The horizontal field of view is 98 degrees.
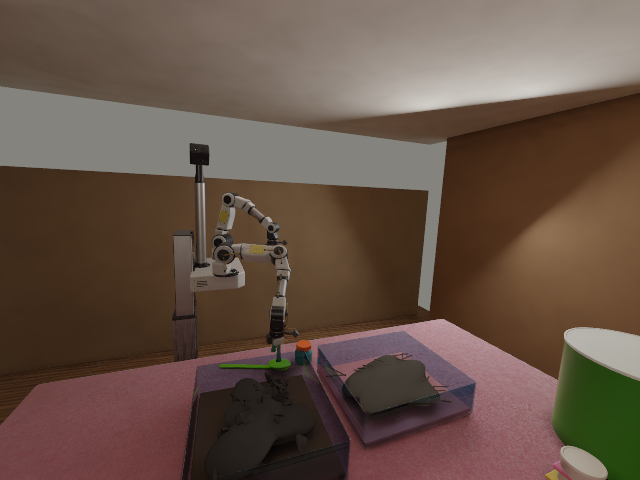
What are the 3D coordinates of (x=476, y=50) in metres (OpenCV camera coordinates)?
(0.754, -0.913, 1.333)

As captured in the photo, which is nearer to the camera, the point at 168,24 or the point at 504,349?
the point at 168,24

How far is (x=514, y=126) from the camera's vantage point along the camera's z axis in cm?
245.6

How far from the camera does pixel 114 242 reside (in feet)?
7.970

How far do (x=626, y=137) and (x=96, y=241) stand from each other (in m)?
4.017

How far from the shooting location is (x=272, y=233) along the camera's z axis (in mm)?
1639

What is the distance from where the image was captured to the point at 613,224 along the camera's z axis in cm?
186.5

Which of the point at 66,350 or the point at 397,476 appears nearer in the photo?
the point at 397,476

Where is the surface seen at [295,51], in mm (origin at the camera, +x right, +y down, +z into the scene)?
(-124, -958, 1406)

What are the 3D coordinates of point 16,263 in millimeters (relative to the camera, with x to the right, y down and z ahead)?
(-2425, 188, 2210)

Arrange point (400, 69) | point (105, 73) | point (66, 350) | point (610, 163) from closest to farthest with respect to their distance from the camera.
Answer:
point (400, 69) → point (105, 73) → point (610, 163) → point (66, 350)

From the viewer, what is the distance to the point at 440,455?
0.873m

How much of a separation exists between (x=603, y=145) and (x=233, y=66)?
2495mm

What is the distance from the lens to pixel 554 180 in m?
2.179

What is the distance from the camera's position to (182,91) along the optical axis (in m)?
2.021

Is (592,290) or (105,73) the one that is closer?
(105,73)

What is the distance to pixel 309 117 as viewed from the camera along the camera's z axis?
2.553 metres

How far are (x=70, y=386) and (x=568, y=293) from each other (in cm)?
307.1

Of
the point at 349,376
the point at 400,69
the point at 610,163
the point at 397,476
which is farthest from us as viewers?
the point at 610,163

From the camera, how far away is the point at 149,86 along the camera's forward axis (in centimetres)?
194.9

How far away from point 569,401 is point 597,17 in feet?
4.680

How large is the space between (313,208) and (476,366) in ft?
6.984

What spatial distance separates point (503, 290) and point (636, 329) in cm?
87.1
